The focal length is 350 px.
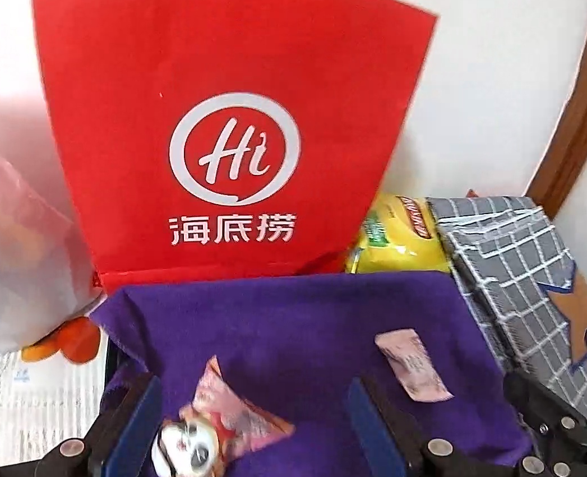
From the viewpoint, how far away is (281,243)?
0.279 m

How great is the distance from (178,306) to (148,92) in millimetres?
178

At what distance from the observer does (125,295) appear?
0.255 metres

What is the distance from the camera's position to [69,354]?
0.239m

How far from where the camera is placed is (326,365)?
0.914ft

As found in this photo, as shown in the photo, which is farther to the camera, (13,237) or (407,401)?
(407,401)

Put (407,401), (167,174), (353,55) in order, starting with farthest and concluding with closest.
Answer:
(407,401) > (167,174) > (353,55)

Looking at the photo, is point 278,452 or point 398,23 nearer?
point 398,23

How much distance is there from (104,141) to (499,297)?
364mm

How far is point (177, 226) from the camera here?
24.3 cm

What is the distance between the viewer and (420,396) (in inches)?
10.08

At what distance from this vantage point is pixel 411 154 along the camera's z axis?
1.390ft

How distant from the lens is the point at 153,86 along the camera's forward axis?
0.551ft

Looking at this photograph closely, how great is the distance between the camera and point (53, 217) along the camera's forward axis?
0.238 m

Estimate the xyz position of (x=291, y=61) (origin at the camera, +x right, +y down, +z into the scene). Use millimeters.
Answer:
(1, -102, 180)

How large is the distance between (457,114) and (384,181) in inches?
5.52

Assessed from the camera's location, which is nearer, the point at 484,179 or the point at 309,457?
the point at 309,457

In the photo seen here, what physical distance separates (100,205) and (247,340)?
6.41 inches

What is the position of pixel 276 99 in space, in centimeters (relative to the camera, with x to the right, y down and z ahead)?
(-0.9, -8.4, 19.6)

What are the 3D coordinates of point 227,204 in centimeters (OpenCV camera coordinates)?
(-4.6, -2.5, 24.1)

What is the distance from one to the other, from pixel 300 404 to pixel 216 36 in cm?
26.0

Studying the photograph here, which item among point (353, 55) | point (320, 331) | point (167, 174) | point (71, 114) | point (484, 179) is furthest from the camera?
point (484, 179)

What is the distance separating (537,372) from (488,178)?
342mm
